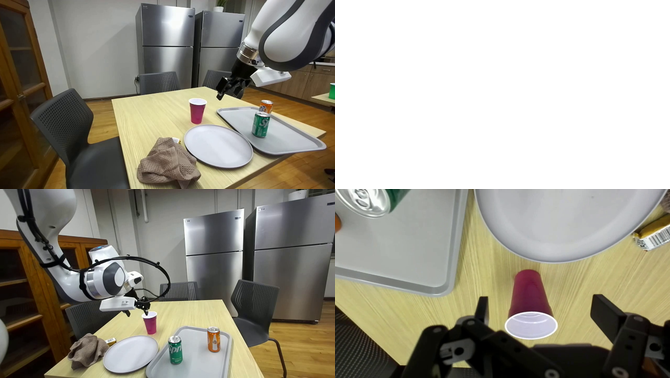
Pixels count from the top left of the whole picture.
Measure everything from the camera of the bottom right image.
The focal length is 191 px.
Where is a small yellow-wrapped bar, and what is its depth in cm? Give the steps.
Pixel: (653, 235)
Edges: (650, 223), (661, 245)
Size in pixels = √((661 - 650)² + (245 - 223)²) = 25 px
Real size ≈ 4.1 cm
Depth = focal length · real size / size in pixels = 191 · 4.1 / 25 = 31.3 cm
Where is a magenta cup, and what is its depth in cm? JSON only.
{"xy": [529, 294], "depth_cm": 34.5}
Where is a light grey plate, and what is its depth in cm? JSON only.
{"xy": [557, 231], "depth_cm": 32.8}
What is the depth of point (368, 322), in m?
0.583
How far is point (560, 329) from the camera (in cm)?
57.1
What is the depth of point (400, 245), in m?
0.363
